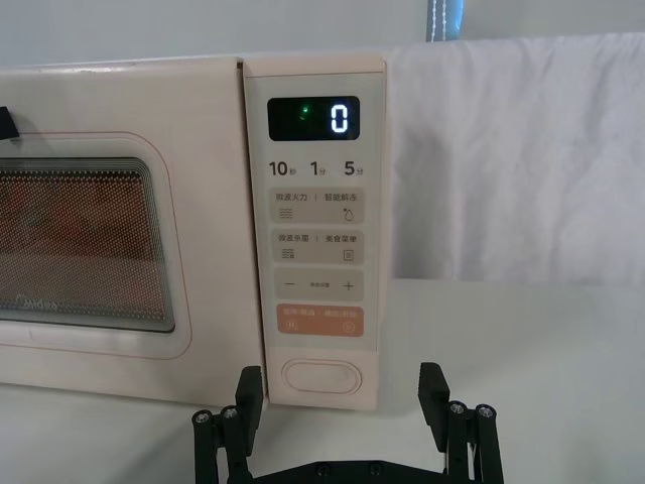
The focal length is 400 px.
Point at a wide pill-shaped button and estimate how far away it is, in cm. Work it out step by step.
Pixel: (320, 376)
Edges: (282, 373), (360, 378)
Size in the image = √((360 - 282)² + (378 - 373)²) = 78 px
Physical size ≈ 5.6 cm
Depth = focal length · physical size / size in the image = 400 · 5.6 / 78 = 28.7 cm
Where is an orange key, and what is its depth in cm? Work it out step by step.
Pixel: (320, 321)
Edges: (277, 317), (363, 322)
Size in the image = √((363 - 277)² + (322 - 317)²) = 86 px
Physical size ≈ 5.9 cm
Depth = focal length · physical size / size in the image = 400 · 5.9 / 86 = 27.4 cm
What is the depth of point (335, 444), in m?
0.280
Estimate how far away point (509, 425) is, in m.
0.293
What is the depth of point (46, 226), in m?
0.279
